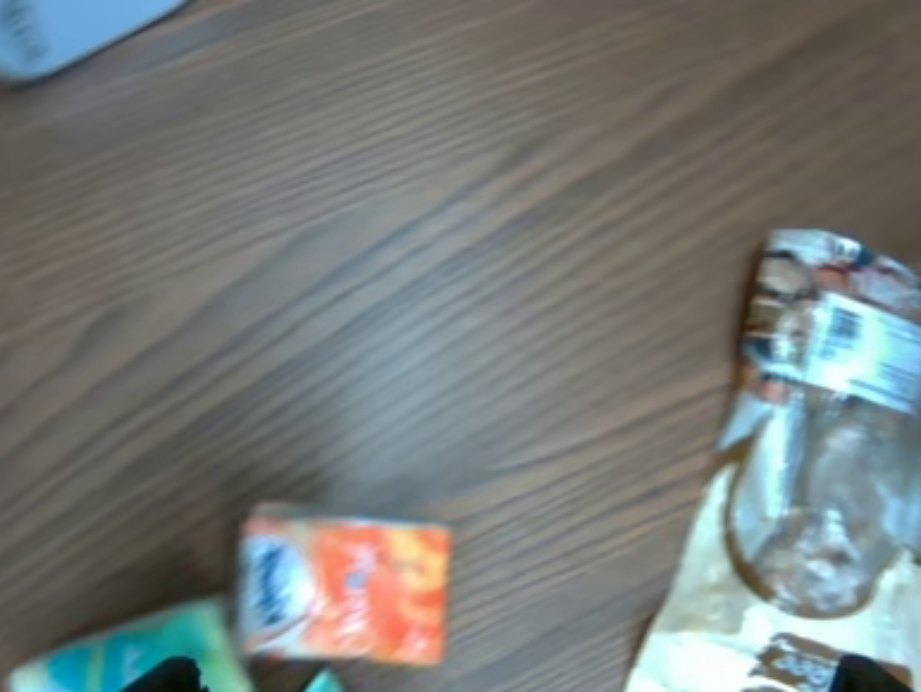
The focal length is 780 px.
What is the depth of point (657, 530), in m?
0.335
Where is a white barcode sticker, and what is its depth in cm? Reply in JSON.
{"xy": [867, 359], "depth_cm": 32.2}
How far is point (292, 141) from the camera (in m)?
0.312
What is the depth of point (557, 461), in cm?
32.8
